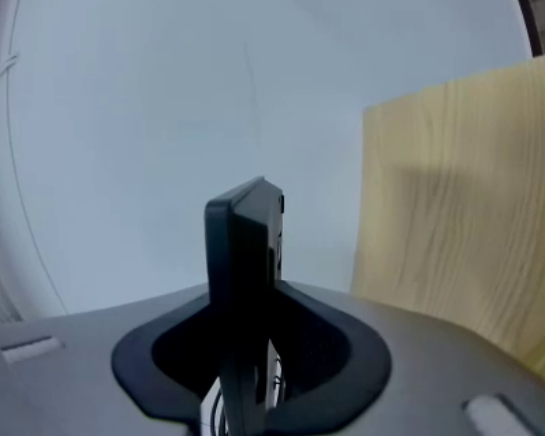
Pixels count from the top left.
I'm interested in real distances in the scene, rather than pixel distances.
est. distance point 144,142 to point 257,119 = 22.2 cm
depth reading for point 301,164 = 37.2 cm
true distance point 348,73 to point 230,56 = 23.9 cm
